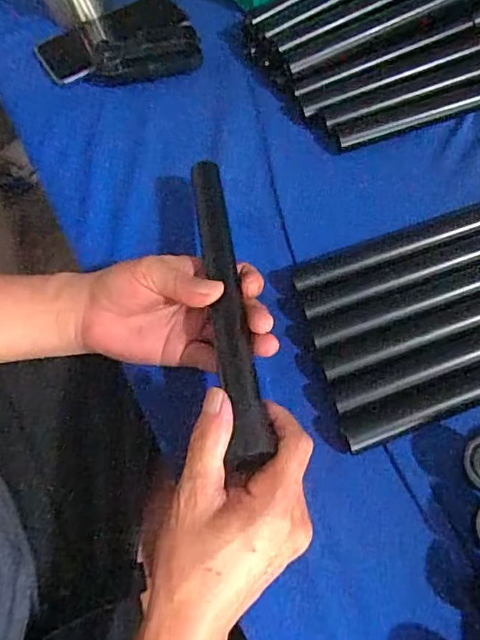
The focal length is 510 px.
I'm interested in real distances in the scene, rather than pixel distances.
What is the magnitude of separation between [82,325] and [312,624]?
0.840 feet

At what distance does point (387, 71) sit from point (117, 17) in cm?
33.0

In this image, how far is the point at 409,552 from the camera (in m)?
0.34

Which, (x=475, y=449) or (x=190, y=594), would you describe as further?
(x=475, y=449)

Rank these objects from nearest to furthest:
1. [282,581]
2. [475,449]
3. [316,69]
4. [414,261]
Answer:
[475,449], [282,581], [414,261], [316,69]

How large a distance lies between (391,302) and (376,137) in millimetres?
177

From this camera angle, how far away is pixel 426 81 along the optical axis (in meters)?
0.46

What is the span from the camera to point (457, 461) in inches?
13.48

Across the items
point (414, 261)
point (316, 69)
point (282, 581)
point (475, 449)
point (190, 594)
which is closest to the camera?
point (190, 594)

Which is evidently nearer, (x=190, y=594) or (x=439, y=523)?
(x=190, y=594)

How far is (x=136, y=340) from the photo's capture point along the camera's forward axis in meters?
0.39

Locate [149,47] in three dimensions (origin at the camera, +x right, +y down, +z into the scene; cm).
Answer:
(-9.4, -30.2, 54.4)

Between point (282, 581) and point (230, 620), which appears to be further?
point (282, 581)

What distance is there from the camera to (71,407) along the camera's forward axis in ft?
1.76

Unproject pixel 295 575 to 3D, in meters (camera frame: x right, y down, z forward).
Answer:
(0.041, 0.167, 0.355)

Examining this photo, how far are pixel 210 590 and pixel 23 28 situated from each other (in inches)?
23.66

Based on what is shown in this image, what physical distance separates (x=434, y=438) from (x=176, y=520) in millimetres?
179

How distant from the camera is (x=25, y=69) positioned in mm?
563

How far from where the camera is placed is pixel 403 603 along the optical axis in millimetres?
329

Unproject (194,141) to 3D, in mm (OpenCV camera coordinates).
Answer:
(-45, -197, 541)

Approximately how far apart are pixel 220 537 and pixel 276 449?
0.05 meters

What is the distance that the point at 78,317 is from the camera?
1.289ft

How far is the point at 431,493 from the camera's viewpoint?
1.122 feet
